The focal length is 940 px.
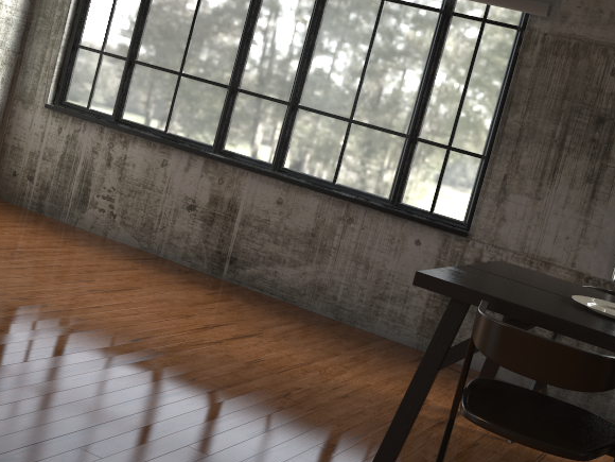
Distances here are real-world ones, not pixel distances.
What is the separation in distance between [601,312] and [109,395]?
2.46m

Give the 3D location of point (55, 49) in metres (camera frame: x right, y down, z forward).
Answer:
(-2.33, -1.69, 8.98)

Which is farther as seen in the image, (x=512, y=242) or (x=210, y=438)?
(x=512, y=242)

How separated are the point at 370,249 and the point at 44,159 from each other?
11.1 feet

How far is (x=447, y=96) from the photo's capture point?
7.39m

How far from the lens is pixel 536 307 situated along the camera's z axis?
14.0ft

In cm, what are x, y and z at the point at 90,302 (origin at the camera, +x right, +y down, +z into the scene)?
(-142, 46, 638)

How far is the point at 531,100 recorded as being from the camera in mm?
6986

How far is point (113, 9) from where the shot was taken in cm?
881

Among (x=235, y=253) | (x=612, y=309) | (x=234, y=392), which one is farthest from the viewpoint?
(x=235, y=253)

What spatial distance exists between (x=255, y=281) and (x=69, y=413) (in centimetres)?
372

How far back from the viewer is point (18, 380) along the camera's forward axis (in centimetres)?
465

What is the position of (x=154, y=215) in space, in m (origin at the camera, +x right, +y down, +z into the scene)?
(-1.35, -0.14, 8.49)

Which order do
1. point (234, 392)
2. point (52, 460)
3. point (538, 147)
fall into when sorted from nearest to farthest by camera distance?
point (52, 460), point (234, 392), point (538, 147)

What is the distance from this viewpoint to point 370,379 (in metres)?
6.20

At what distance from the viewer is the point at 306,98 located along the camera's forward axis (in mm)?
7944

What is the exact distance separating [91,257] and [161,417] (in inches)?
132

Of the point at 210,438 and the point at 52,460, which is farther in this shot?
the point at 210,438

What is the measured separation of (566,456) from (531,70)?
3984 mm

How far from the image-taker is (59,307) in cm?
607

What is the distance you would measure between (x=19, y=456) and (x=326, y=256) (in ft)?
13.7

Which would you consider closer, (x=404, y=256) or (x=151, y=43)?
(x=404, y=256)

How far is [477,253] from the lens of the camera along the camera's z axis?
23.6 ft
